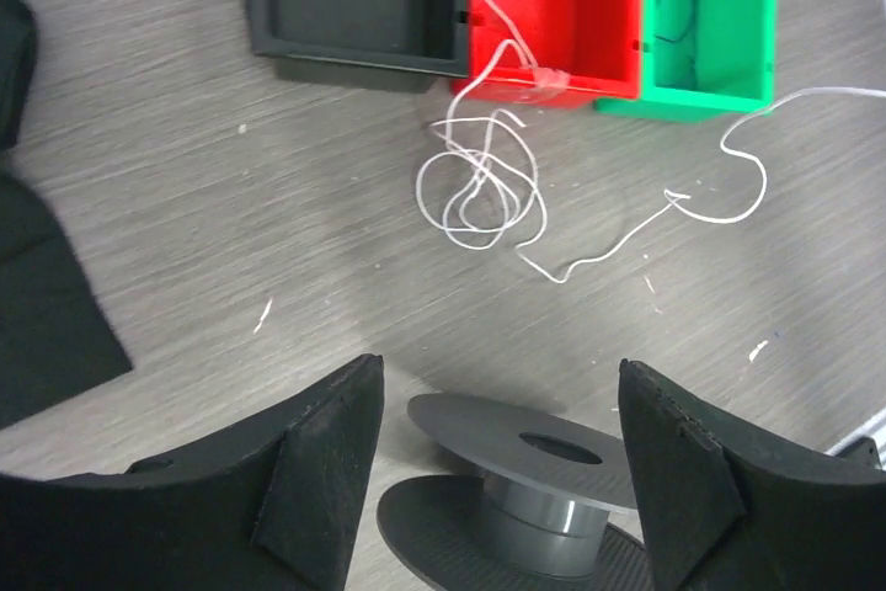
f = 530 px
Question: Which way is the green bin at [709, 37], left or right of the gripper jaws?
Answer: That's right.

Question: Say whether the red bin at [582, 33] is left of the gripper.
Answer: No.

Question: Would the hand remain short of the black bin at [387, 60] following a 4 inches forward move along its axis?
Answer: Yes.

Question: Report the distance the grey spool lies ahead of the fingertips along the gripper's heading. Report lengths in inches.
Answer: About 0.3 inches.

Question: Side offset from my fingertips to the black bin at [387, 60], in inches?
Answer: 2.6 inches left, more or less.

